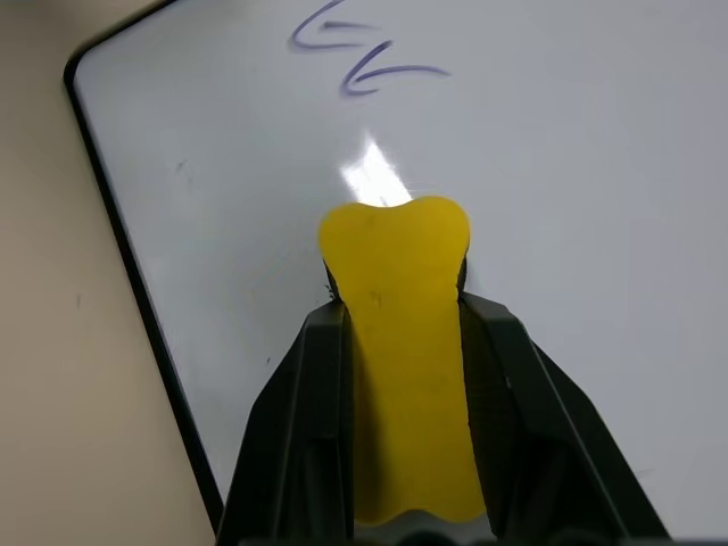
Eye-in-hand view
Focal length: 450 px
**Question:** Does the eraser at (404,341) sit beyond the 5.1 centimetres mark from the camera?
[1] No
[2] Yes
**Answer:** 2

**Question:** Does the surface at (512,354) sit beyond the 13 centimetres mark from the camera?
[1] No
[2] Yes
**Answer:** 1

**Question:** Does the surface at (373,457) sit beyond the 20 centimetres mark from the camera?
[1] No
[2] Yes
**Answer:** 1

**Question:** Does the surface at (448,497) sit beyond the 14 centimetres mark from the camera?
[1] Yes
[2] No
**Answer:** 2

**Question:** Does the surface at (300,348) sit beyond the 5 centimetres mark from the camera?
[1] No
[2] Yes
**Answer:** 2

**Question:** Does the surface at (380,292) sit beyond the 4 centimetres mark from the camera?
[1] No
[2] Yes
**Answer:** 2

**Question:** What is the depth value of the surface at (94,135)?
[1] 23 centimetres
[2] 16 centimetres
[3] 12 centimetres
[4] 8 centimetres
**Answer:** 2

